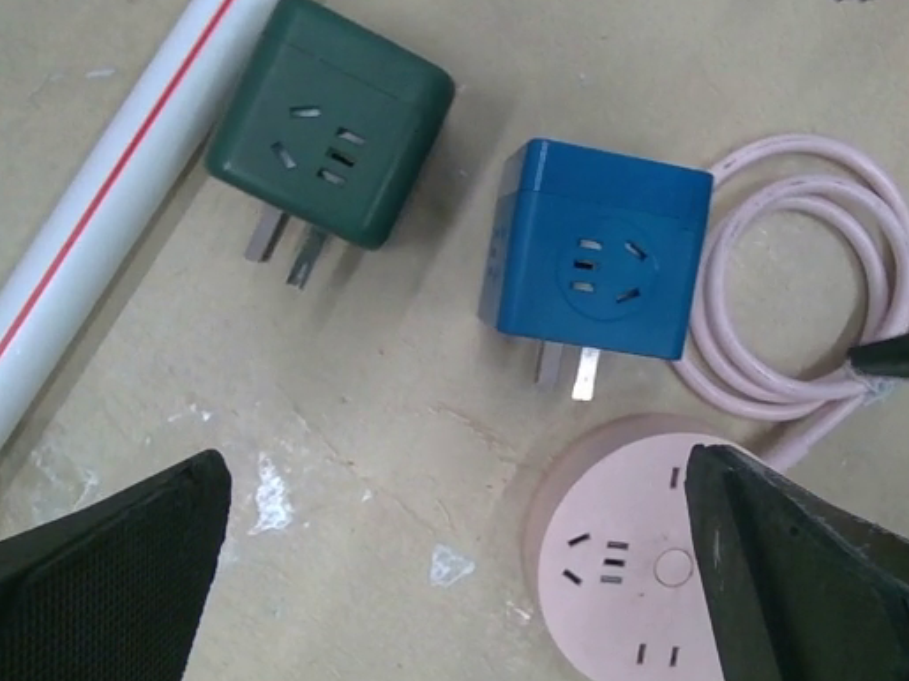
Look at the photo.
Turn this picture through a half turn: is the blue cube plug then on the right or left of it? left
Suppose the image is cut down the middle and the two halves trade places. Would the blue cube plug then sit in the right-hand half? no
